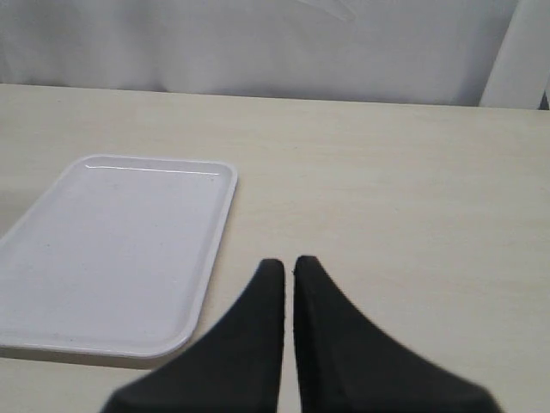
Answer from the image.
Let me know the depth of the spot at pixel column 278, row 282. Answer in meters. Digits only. 0.099
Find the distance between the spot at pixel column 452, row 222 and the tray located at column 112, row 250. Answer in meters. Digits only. 0.345
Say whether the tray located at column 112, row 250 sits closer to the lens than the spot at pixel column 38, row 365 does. No.
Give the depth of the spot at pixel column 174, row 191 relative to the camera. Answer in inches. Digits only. 18.8
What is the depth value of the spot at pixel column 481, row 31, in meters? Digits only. 0.625
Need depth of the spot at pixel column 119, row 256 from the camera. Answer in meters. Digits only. 0.394
